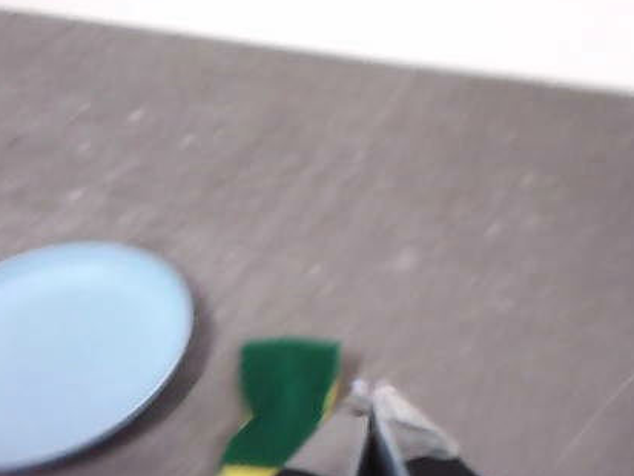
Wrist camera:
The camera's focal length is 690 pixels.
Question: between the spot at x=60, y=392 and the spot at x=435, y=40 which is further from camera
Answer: spot at x=435, y=40

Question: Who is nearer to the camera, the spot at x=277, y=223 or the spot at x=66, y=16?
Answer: spot at x=277, y=223

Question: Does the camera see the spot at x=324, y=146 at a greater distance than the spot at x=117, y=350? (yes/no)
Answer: Yes.

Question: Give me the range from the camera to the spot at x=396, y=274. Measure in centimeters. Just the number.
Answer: 55.8

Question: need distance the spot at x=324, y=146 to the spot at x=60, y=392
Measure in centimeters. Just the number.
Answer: 35.0

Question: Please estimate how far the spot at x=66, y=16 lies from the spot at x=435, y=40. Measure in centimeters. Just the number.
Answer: 50.2

